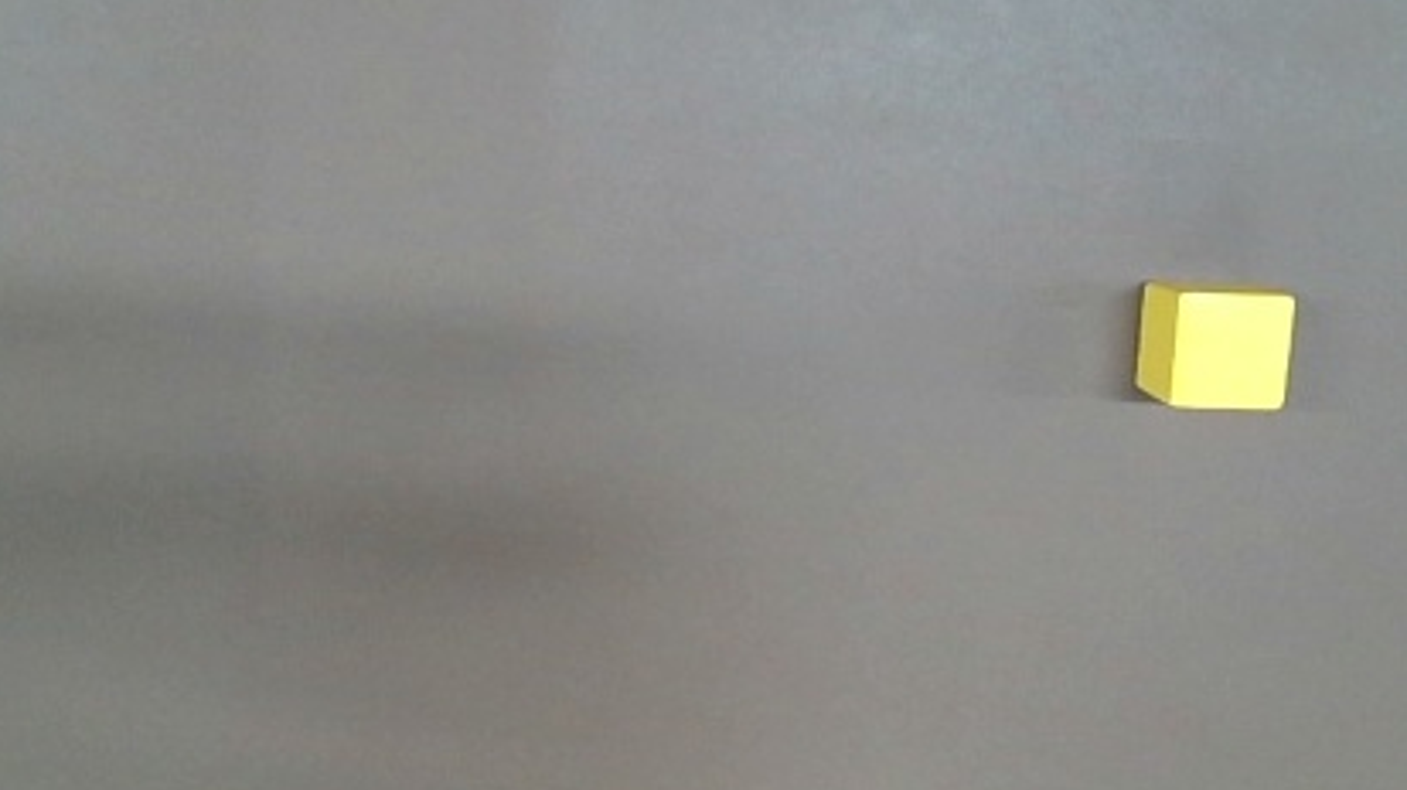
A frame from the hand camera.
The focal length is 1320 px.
Q: Does a 16 cm opening suffice to grasp the block across its width?
A: yes
Q: How far from the camera would you say the block is? Roughly is fine. Reply in plain English.
A: The camera is separated from the block by 56 cm.
